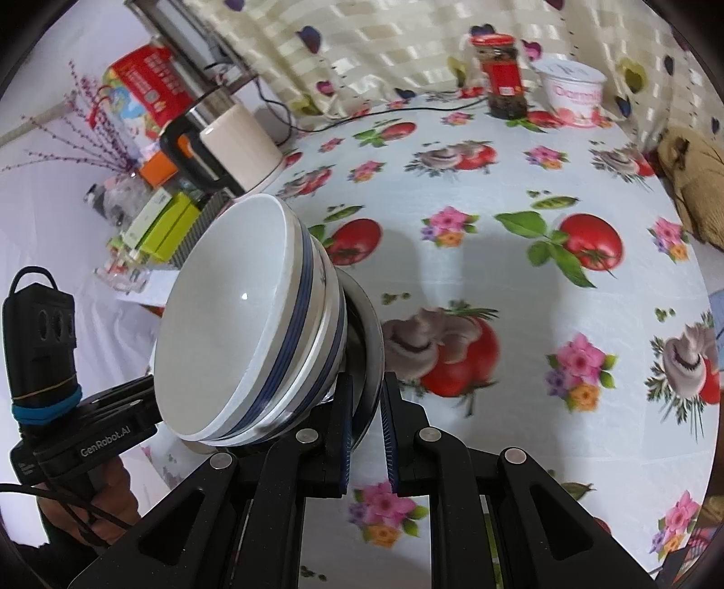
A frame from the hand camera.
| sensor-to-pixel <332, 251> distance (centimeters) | 31 |
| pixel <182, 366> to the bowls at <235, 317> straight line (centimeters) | 4 |
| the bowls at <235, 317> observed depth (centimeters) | 15 |
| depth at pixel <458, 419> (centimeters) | 17 |
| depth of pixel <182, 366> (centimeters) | 13 |
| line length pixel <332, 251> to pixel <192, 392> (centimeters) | 22 |
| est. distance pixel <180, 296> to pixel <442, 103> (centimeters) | 52 |
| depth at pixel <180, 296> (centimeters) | 14 |
